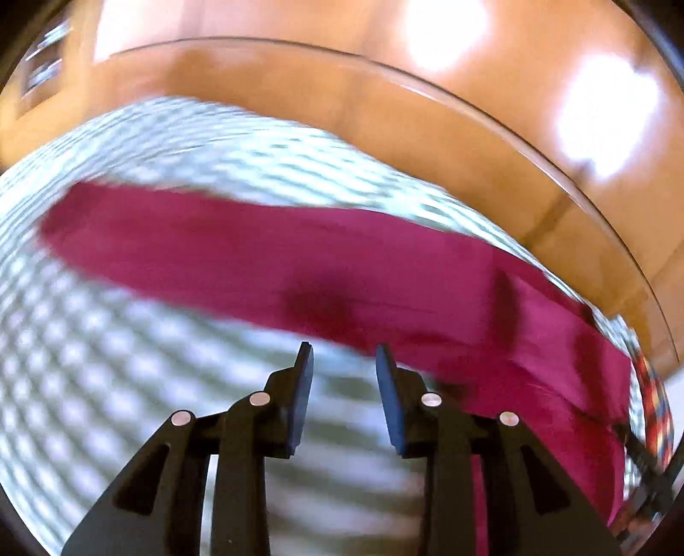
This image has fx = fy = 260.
Prompt: distance from camera to the spot at (302, 170) (cm)? Roughly is fine. Leave out the unit.
Response: 27

Prompt: Between the spot at (310, 334) and the spot at (246, 424), how far is it (cm)? Roughly is fine. Leave out the unit.
Response: 10

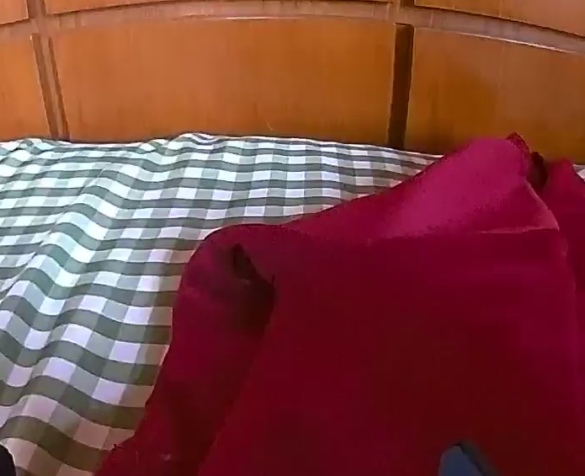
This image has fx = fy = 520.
Prompt: distance from camera to the spot at (403, 356) (cm)? Roughly is fine. Leave out the unit.
Response: 21

Prompt: Between the spot at (146, 29) and the spot at (403, 356), how far is it (cm)? Roughly is fine. Leave out the unit.
Response: 49

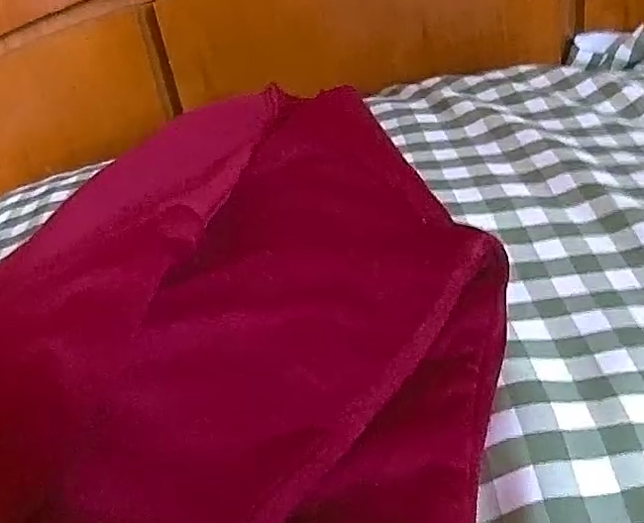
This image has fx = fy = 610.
Prompt: distance from camera to the spot at (309, 363) (cm)? Roughly is fine. Leave out the unit.
Response: 23

Prompt: Between the spot at (119, 461) and the spot at (33, 138), how far is it (cm)? Roughly is fine. Leave out the unit.
Response: 50

